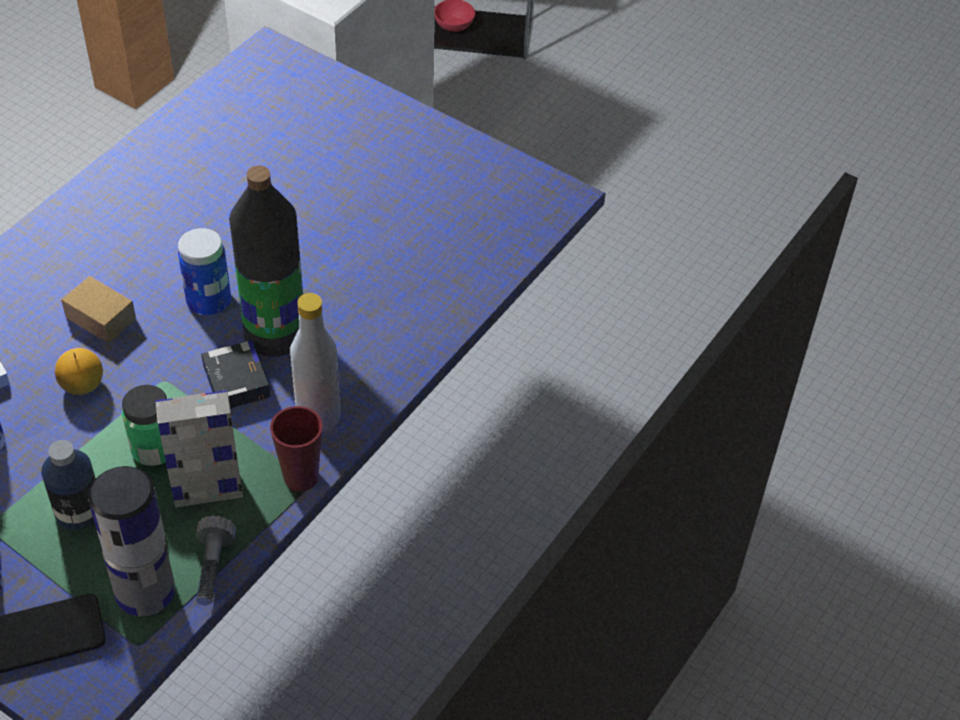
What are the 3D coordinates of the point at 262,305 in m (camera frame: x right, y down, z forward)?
(-0.294, -0.074, 2.123)

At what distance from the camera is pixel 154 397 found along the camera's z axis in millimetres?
2020

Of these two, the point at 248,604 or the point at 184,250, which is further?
the point at 248,604

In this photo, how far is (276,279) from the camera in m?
2.09

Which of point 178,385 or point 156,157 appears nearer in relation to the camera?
point 178,385

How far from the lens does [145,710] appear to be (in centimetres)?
276.5

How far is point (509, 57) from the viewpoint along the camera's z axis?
12.876 feet

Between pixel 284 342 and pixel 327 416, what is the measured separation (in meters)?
0.15

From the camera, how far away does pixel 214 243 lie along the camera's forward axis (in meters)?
2.18

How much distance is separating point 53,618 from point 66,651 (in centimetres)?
5.1

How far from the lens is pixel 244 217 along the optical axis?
6.629 feet

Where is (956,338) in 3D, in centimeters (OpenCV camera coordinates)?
(102.3, -4.6, 337.7)

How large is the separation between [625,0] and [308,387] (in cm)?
233.2

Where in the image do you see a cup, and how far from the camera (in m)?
[298, 446], 1.970 m

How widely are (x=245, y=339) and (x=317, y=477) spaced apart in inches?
10.48

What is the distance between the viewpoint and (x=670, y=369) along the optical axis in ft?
10.82

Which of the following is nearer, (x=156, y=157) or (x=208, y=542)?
(x=208, y=542)

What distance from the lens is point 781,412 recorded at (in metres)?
2.48
